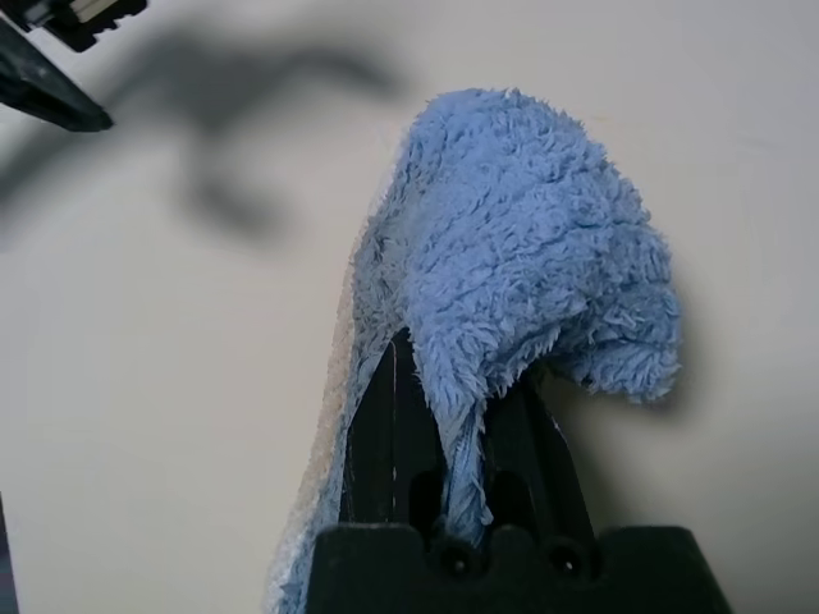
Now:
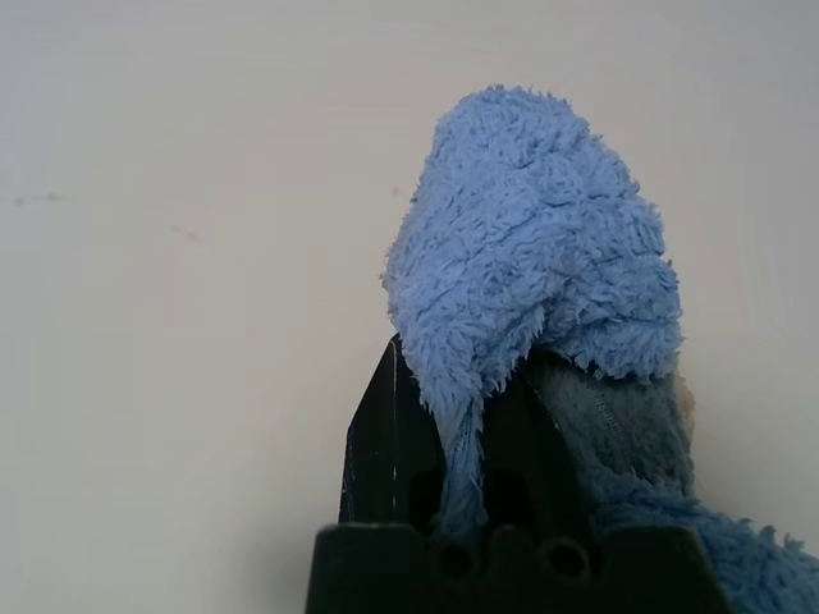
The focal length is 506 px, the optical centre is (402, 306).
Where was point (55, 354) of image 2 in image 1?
[685, 210]
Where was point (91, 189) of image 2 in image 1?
[676, 66]
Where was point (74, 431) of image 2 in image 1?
[733, 279]
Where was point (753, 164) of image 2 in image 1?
out of view
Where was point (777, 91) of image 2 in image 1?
out of view
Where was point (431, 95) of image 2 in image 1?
out of view
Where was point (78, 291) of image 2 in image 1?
[692, 153]
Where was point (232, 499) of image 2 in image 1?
out of view
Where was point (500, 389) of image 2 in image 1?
on the gripper
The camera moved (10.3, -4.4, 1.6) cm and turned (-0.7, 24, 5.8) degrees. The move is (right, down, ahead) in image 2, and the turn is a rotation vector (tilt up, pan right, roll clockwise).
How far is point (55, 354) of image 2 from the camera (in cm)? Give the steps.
Same point in image 1: (685, 210)
Lens distortion: small
With the camera's turn undone = (685, 210) rotated by (0.7, -24, -5.8) degrees = (439, 201)
Parallax in x = 439 - 55 = 384 px
Pixels from centre = 439 - 402 = 37 px
Depth = (focal length · move right - pixels from centre · move ahead) / parallax = (506 · 10.3 - 37 · 1.6) / 384 = (5211.8 - 59.2) / 384 = 5152.6 / 384 = 13.4 cm
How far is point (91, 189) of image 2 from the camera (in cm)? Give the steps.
Same point in image 1: (676, 66)
Lens distortion: small
With the camera's turn undone = (676, 66) rotated by (0.7, -24, -5.8) degrees = (420, 72)
Parallax in x = 420 - 91 = 329 px
Pixels from centre = 420 - 402 = 18 px
Depth = (focal length · move right - pixels from centre · move ahead) / parallax = (506 · 10.3 - 18 · 1.6) / 329 = (5211.8 - 28.8) / 329 = 5183 / 329 = 15.8 cm
